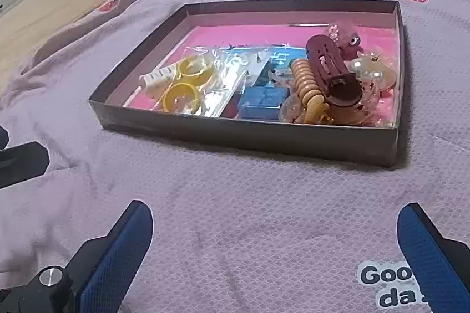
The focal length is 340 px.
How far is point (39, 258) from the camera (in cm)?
22.6
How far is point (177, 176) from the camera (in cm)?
27.4
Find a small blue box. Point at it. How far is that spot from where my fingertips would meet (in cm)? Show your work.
Where the fingertips would meet: at (277, 210), depth ≈ 12.9 cm
Small blue box: at (260, 103), depth ≈ 28.8 cm
Forward = object depth − fingertip depth = 28.8 − 12.9 = 15.9 cm
Right of the fingertips ≈ -1.3 cm
Down from the fingertips ≈ -4.7 cm
Distance = √(forward² + right² + down²) = √(15.9² + (-1.3)² + (-4.7)²) = 16.6 cm
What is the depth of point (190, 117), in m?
0.28
